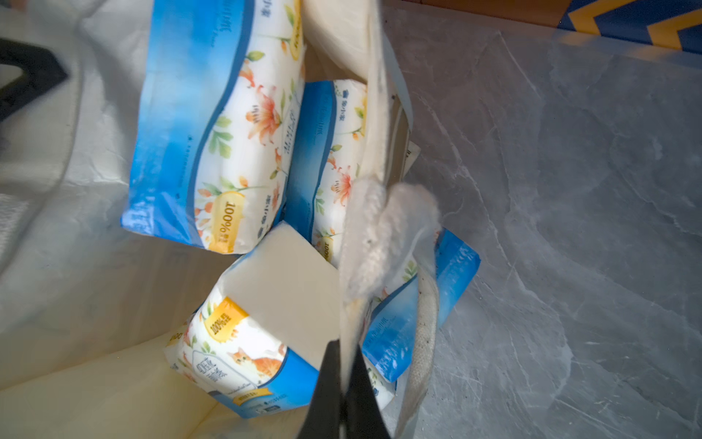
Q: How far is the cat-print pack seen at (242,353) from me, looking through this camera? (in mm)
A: About 131 mm.
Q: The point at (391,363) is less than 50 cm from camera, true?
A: Yes.
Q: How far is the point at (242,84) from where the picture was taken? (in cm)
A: About 11.8 cm.
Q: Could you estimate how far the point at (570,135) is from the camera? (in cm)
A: About 29.9 cm.
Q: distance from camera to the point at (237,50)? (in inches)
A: About 4.5 in.
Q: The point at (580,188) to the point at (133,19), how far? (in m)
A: About 0.435 m.
